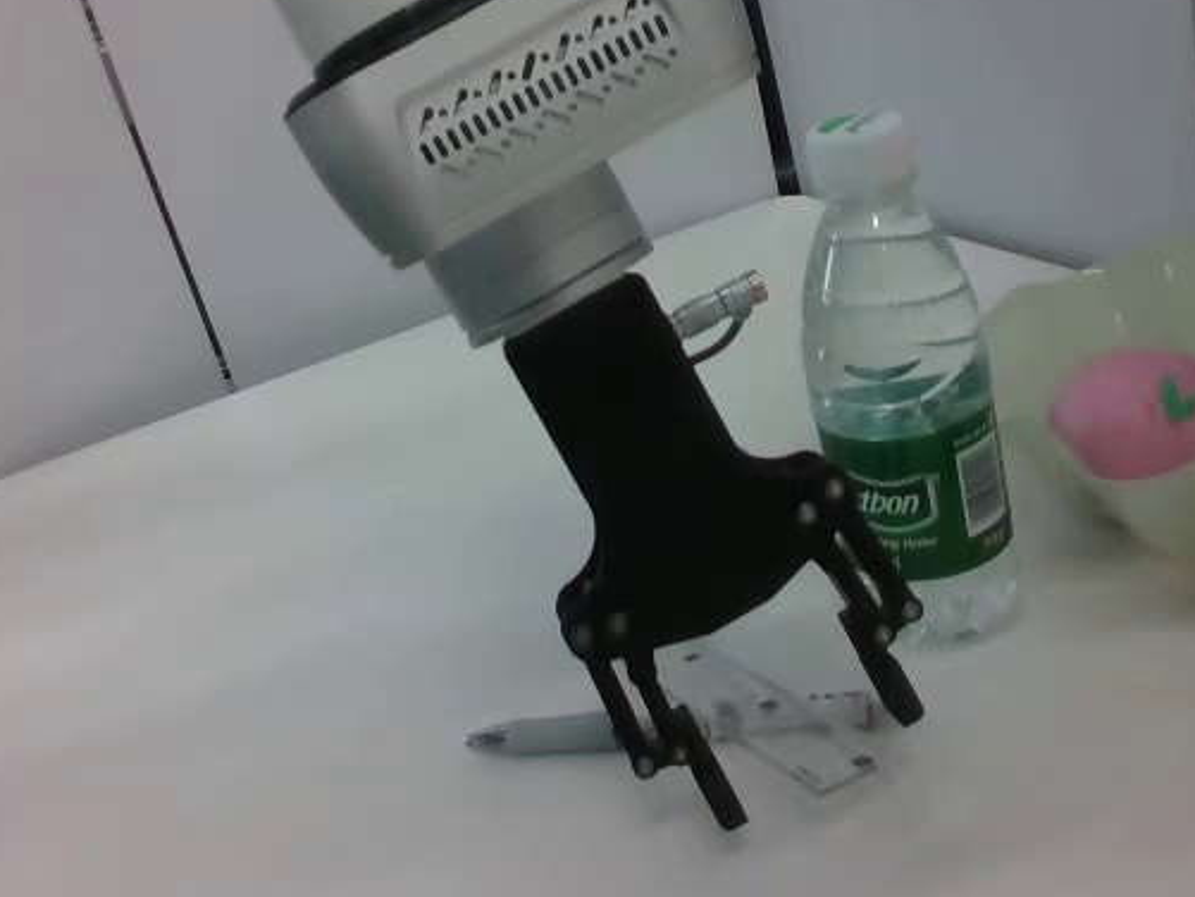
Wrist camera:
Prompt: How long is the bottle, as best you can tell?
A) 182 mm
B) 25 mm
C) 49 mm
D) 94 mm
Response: A)

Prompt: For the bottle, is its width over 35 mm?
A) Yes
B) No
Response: A)

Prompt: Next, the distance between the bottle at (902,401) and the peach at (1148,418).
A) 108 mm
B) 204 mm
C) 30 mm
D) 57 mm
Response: A)

